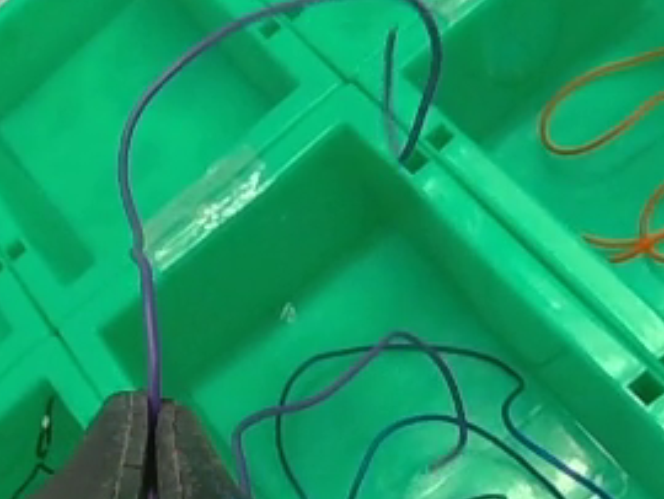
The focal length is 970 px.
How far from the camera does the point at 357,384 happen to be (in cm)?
34.6

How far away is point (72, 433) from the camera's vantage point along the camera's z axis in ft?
1.05

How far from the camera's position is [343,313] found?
35.7cm

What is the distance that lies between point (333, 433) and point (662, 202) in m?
0.14

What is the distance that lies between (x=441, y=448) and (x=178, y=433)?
22.3cm

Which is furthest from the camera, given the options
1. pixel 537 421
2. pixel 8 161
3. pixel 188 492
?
pixel 8 161

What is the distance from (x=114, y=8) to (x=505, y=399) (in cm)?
24.2

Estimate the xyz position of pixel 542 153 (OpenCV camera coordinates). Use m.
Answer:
(0.073, -0.033, 0.362)

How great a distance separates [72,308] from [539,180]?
0.559 feet

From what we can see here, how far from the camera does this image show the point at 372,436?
338 millimetres

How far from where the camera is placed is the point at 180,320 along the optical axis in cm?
31.8

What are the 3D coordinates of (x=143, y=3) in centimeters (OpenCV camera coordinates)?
(-8.5, -11.0, 43.3)

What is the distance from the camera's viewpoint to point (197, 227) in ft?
0.97

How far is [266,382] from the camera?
13.94 inches

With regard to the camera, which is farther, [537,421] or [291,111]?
[537,421]

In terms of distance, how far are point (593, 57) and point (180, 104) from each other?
6.37 inches

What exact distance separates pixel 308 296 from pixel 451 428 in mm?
70

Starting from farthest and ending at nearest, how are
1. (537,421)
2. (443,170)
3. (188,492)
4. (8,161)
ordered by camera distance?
(8,161)
(537,421)
(443,170)
(188,492)

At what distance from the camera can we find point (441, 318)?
34.8 centimetres

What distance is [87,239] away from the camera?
0.40 metres

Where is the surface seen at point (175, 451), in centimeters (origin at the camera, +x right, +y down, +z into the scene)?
(-1.9, 2.4, 11.3)

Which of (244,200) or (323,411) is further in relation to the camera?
(323,411)
